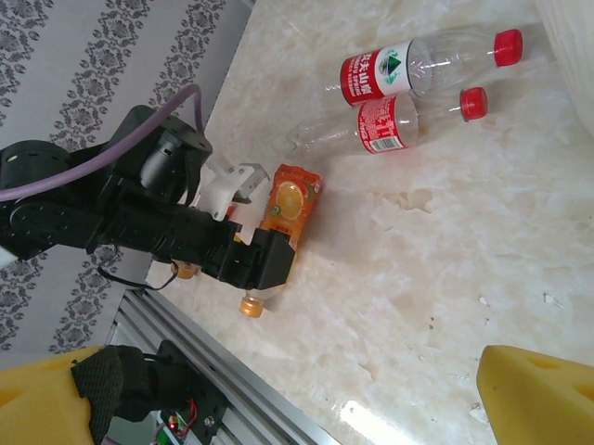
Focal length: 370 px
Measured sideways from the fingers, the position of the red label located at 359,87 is 8 centimetres to the right.
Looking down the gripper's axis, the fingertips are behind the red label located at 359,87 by 40 centimetres.
